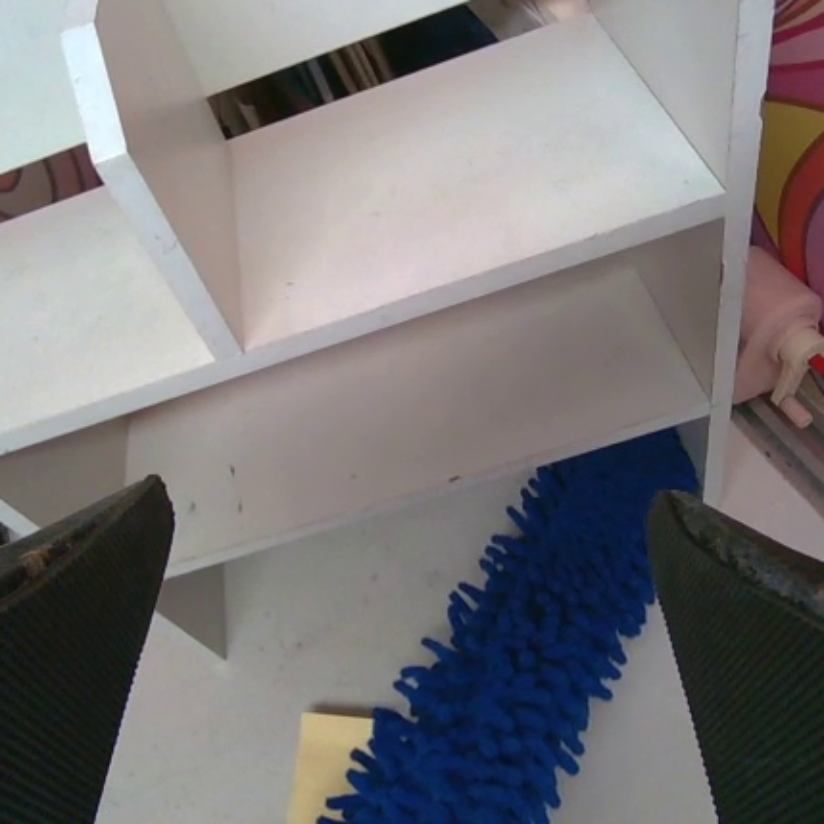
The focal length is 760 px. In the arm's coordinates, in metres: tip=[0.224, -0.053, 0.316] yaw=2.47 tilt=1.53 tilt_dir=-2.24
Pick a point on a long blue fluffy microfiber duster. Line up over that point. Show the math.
Long blue fluffy microfiber duster: at (454, 784)
Going straight down, the gripper lands at: (574, 806)
Gap right in the image ≈ -0.049 m
Gap up in the image ≈ 0.001 m
Image right, in the arm's axes = (cos(yaw), sin(yaw)) = (cos(2.47), sin(2.47)) = (-0.783, 0.622)
Image up, in the arm's axes = (-sin(yaw), cos(yaw)) = (-0.622, -0.783)
Move = gap right × image right + gap up × image up = -0.049 × (-0.783, 0.622) + 0.001 × (-0.622, -0.783) = (0.038, -0.031) m
Goal = tip + move = (0.224, -0.053) + (0.038, -0.031) = (0.262, -0.084) m
Length of the move = √(0.038² + (-0.031)²) = 0.049 m
Lined up already (within 0.02 m)? 0.049 ≥ 0.02, so no
